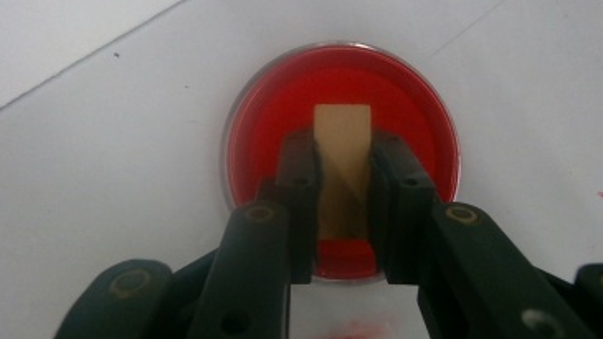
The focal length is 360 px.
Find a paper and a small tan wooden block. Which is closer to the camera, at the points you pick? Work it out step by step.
Paper: pixel (52, 2), depth: about 12.5 cm
Small tan wooden block: pixel (341, 119), depth: about 9.4 cm
Comparison: 9.4 < 12.5
Closer: small tan wooden block
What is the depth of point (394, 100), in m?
0.122
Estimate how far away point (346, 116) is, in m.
0.093
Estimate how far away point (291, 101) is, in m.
0.119
